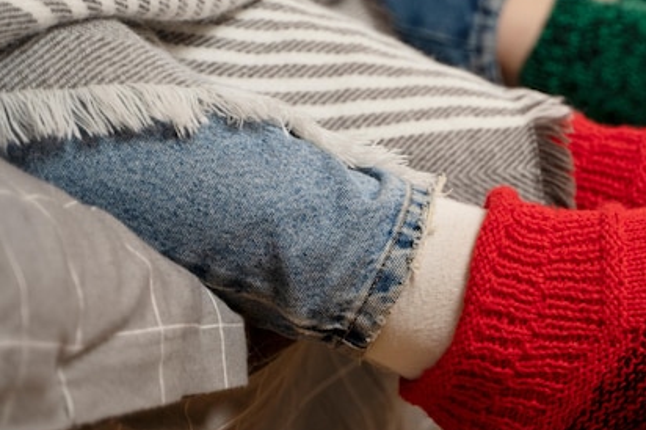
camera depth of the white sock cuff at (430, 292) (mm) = 1139
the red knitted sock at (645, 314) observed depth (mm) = 1144
